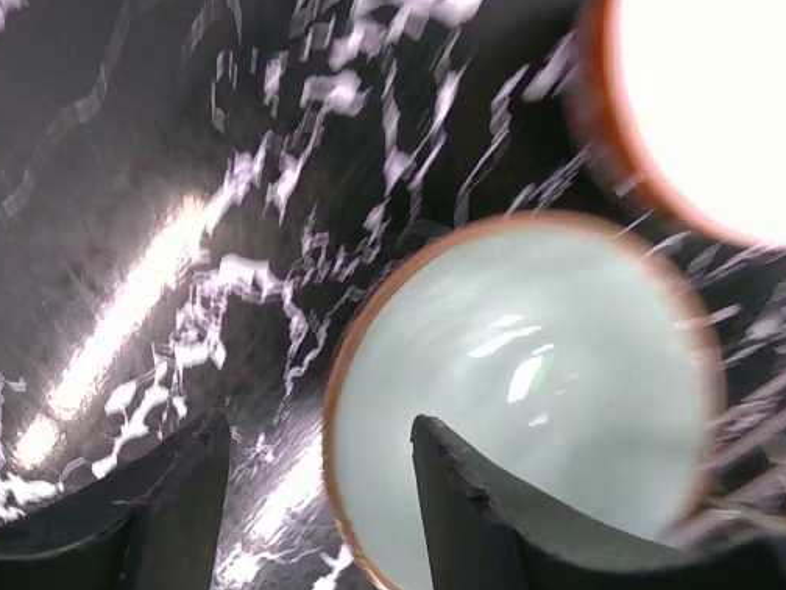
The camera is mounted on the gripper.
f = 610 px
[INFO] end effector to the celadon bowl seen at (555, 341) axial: 4.9 centimetres
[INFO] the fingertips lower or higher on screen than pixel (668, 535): higher
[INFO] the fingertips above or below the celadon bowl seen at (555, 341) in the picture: below
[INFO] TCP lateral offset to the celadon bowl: right: 7.5 centimetres
